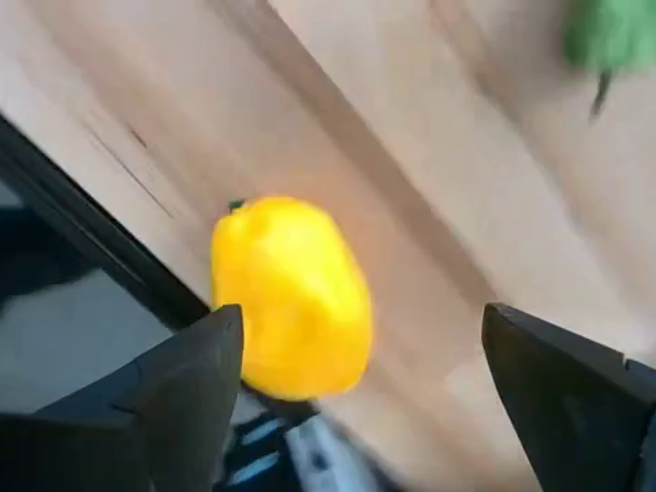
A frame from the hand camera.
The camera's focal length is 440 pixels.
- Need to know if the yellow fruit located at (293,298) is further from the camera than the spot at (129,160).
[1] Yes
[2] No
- 2
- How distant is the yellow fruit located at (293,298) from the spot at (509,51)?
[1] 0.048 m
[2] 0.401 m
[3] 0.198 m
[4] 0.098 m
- 4
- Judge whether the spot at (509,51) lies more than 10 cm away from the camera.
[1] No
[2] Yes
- 2
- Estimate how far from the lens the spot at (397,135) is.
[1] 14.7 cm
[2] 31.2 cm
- 1
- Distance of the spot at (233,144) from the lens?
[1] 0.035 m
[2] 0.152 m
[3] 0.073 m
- 2
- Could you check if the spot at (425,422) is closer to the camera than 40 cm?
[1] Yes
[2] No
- 1
